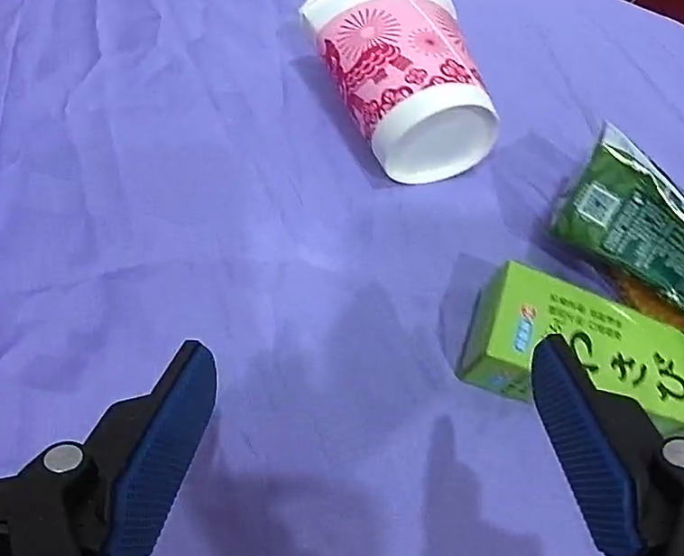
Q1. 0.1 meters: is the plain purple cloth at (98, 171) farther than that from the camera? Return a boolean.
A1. true

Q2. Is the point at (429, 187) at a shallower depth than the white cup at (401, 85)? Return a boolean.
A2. false

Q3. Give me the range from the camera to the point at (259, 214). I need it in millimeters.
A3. 212 millimeters

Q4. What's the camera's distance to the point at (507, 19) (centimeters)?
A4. 31.3 centimeters

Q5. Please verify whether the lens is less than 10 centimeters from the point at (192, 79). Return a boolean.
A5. false

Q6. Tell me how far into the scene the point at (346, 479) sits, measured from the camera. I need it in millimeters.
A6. 168 millimeters

